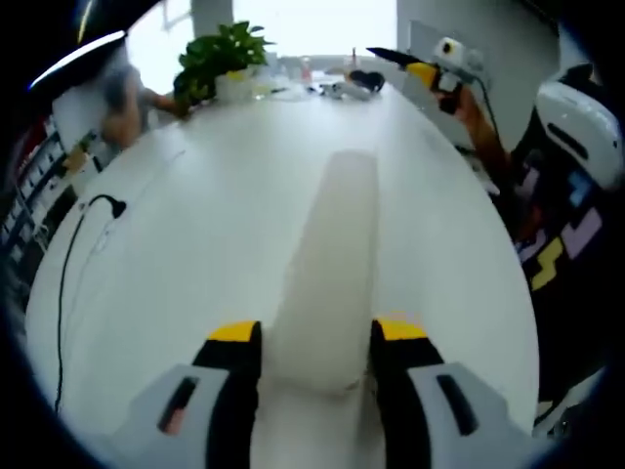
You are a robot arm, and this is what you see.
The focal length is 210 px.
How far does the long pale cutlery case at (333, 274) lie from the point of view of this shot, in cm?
15.6 cm, roughly.
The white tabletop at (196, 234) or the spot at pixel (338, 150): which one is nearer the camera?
The white tabletop at (196, 234), it seems.
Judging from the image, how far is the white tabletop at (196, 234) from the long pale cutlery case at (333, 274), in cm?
Straight line: 15.0 cm.
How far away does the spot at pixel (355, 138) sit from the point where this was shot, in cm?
It's 32.6 cm away.
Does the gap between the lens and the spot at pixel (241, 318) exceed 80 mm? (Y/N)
Y
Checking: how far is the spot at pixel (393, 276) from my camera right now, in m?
0.155 m.
